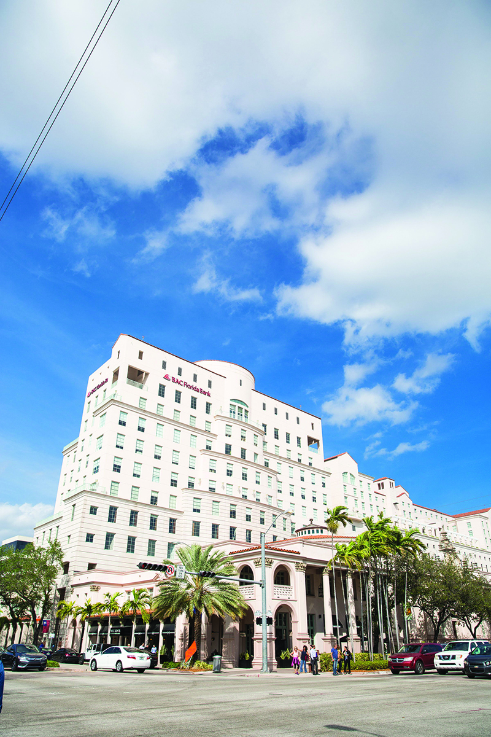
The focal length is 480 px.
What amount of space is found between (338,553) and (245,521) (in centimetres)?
2535

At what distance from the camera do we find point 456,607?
59906 mm

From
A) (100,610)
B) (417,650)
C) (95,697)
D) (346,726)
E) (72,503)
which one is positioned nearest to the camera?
(346,726)

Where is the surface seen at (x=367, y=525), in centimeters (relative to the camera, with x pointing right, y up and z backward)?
(1151, -1481, -4566)

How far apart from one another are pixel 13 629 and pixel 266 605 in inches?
1595

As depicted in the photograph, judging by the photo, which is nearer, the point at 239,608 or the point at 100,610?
the point at 239,608

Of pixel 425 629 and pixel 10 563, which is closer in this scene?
pixel 10 563

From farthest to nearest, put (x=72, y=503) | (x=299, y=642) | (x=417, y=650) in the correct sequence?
(x=72, y=503) → (x=299, y=642) → (x=417, y=650)

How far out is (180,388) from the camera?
2771 inches

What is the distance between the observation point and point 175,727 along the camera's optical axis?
970 centimetres

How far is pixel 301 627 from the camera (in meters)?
39.1

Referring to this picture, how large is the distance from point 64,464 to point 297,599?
4765 cm

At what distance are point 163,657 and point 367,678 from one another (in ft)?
69.8

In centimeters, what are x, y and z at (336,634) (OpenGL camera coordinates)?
(895, -2624, -4778)

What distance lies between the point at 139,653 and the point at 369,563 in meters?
23.9

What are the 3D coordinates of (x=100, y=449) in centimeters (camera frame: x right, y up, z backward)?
(-1794, -1002, -6000)

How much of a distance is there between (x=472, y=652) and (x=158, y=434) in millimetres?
46375

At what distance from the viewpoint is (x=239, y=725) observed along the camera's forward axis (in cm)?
1002

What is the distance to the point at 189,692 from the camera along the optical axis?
17.6 metres

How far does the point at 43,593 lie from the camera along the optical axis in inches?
2199

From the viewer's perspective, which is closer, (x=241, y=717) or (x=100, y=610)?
(x=241, y=717)

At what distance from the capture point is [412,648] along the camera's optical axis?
32531 mm

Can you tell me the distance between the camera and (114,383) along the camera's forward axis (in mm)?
64312
